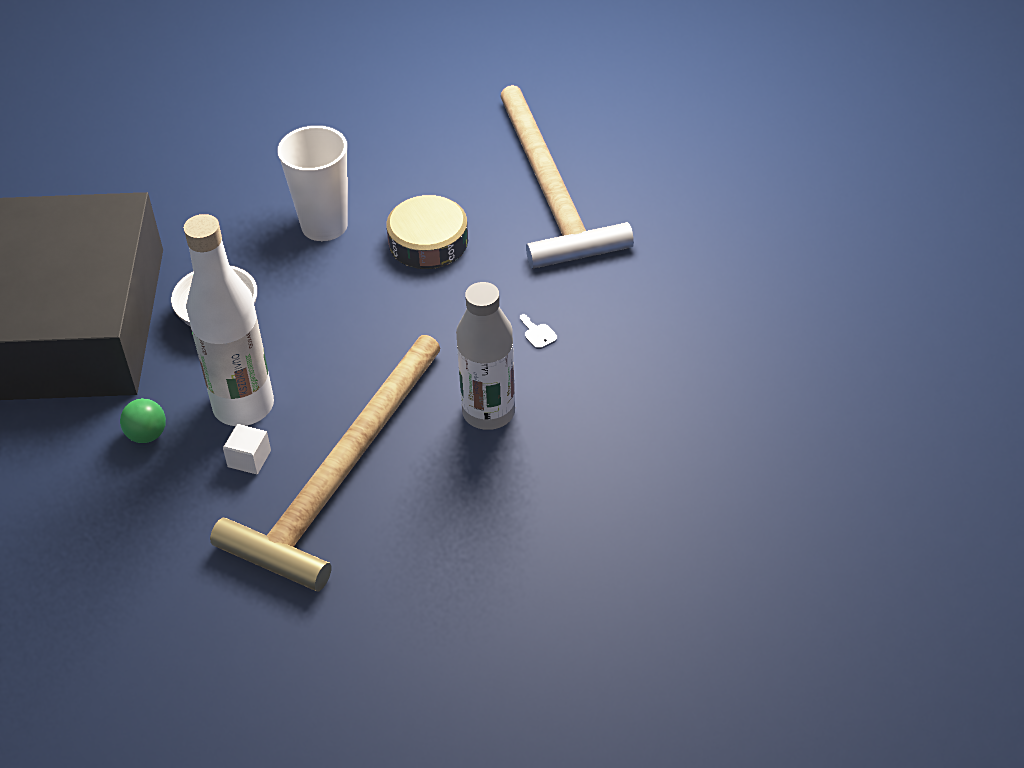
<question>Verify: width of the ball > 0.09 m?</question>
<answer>no</answer>
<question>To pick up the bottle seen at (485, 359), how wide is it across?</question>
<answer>0.05 m</answer>
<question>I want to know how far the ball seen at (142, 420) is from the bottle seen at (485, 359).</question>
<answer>0.33 m</answer>
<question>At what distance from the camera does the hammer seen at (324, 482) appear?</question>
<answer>1.39 m</answer>
